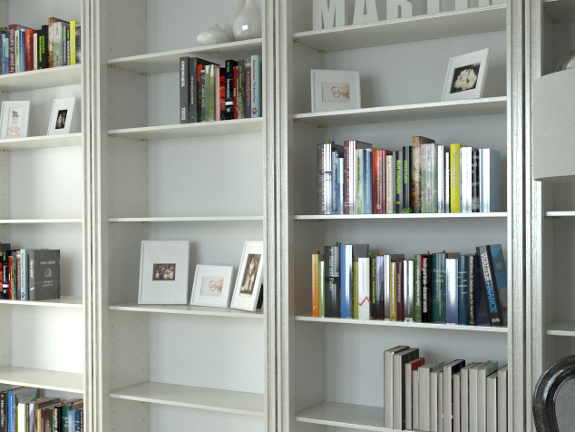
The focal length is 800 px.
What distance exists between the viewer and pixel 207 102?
136 inches

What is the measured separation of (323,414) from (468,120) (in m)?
1.33

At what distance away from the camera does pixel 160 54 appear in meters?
3.58

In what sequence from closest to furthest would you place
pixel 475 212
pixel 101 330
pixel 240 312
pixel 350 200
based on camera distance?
pixel 475 212, pixel 350 200, pixel 240 312, pixel 101 330

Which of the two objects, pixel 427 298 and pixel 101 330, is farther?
pixel 101 330

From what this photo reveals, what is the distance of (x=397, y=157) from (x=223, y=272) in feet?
3.39

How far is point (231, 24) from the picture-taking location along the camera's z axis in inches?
142

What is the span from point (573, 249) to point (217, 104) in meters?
1.55

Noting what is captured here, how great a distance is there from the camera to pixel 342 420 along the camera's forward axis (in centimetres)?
318

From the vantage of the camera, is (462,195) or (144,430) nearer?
(462,195)

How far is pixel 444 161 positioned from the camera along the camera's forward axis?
301cm

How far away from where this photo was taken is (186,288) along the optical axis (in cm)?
374

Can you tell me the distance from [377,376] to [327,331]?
0.29 m

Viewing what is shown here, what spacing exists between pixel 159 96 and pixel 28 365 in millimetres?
1678

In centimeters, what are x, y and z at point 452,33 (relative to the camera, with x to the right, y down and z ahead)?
(65, -73, 324)

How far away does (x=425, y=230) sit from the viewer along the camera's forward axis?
132 inches

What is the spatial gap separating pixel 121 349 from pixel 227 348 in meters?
0.51

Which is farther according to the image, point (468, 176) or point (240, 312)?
point (240, 312)

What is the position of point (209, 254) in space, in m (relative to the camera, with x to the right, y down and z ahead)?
(-0.37, 0.18, 3.84)

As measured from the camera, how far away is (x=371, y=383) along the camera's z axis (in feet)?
11.3

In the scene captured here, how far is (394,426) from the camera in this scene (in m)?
3.04

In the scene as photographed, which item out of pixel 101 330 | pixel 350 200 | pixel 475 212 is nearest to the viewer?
pixel 475 212

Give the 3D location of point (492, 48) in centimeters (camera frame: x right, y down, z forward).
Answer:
(81, -66, 322)
